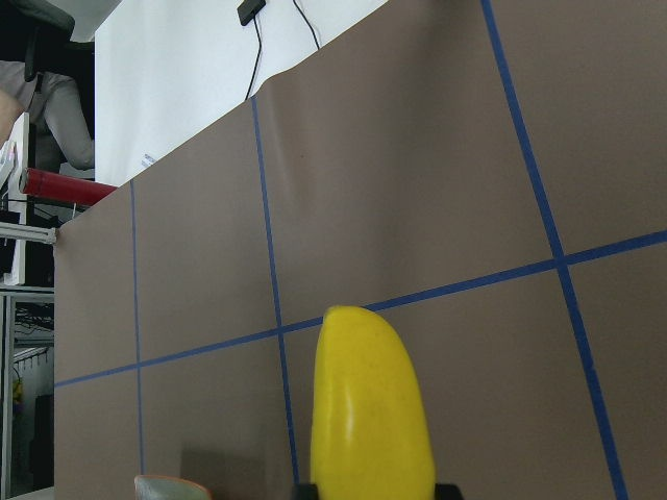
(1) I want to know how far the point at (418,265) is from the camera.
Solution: Roughly 57.9 centimetres.
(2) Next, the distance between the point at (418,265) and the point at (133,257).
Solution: Roughly 67.6 centimetres.
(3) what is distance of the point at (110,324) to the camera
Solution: Roughly 103.8 centimetres.
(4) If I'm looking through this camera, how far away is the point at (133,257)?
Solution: Roughly 100.9 centimetres.
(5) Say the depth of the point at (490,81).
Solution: Roughly 54.7 centimetres.
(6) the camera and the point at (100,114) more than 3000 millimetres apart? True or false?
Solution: False.
